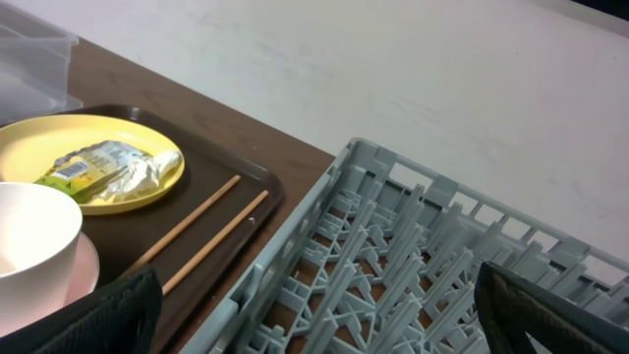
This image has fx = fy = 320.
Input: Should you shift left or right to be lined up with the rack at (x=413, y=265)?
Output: right
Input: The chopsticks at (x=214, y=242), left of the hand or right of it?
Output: left
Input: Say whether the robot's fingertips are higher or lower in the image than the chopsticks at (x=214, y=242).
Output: lower
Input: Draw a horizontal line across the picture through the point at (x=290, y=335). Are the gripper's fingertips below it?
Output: no
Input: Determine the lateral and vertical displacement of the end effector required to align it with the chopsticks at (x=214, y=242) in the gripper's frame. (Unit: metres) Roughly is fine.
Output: left: 0.10 and down: 0.13
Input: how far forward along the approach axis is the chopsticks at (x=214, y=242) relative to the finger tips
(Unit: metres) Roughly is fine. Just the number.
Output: 0.19
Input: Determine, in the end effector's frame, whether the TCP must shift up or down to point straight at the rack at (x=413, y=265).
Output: down
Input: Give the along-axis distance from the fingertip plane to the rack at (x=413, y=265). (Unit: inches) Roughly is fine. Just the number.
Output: 7
